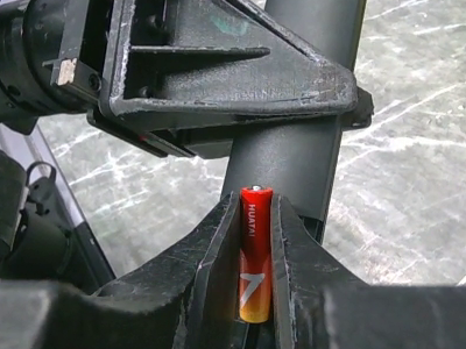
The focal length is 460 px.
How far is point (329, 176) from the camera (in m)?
0.155
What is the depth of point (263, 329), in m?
0.149
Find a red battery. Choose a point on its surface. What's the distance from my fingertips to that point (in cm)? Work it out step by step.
Where the fingertips would meet: pixel (255, 206), depth ≈ 14.9 cm
Red battery: pixel (256, 273), depth ≈ 14.1 cm
Forward = object depth − fingertip depth = 14.1 − 14.9 = -0.8 cm
Right of the fingertips ≈ 0.1 cm
Down from the fingertips ≈ 2.0 cm
Total distance = √(forward² + right² + down²) = √((-0.8)² + 0.1² + 2.0²) = 2.2 cm
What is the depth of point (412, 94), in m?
0.414
